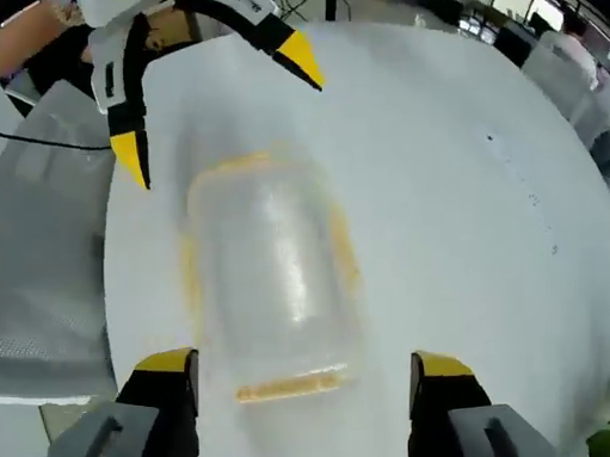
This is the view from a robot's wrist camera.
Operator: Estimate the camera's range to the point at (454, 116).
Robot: 13.5 in
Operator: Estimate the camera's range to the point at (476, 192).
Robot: 10.9 in
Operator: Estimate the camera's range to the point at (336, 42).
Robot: 17.4 in
